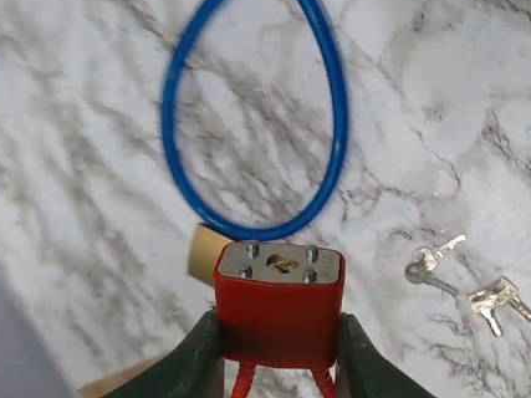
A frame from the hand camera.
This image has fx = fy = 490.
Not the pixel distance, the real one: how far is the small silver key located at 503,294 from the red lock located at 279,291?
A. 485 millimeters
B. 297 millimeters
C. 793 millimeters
B. 297 millimeters
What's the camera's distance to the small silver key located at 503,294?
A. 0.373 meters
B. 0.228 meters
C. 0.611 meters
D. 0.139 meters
A. 0.373 meters
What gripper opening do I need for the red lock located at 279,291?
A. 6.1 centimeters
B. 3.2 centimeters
B. 3.2 centimeters
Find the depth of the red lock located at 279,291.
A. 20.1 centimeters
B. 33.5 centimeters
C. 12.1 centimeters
C. 12.1 centimeters
